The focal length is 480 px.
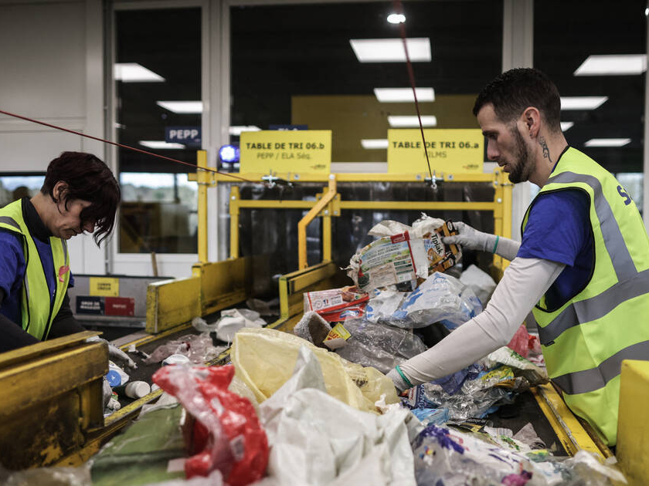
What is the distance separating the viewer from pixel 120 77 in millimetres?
5374

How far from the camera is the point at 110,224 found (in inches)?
70.6

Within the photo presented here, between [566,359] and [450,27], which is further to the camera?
[450,27]

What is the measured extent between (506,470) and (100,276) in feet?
11.5

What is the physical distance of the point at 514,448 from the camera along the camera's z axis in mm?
1273

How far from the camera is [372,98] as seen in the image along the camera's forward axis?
17.0 ft

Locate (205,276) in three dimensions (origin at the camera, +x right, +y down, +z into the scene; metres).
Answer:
(-0.84, 0.24, 3.37)

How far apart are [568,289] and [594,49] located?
4528 mm

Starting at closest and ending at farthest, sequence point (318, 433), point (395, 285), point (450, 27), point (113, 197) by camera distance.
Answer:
point (318, 433) < point (113, 197) < point (395, 285) < point (450, 27)

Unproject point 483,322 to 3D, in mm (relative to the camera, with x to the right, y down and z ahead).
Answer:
(452, 227, 1346)

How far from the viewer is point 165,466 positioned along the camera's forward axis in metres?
0.88

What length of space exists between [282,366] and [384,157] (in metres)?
4.02

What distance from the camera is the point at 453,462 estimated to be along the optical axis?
1.00 metres

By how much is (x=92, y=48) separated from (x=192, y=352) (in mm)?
4243

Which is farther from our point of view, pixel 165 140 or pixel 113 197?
pixel 165 140

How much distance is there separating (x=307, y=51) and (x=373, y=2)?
0.87m

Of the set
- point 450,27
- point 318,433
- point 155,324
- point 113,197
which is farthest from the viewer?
point 450,27

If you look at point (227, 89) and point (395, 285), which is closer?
point (395, 285)

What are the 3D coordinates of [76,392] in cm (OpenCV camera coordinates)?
(-58, 35, 112)

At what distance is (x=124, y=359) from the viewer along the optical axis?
7.13 feet

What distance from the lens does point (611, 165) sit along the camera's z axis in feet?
15.7

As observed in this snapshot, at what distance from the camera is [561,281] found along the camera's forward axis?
1424 millimetres

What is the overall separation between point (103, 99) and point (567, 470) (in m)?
5.49
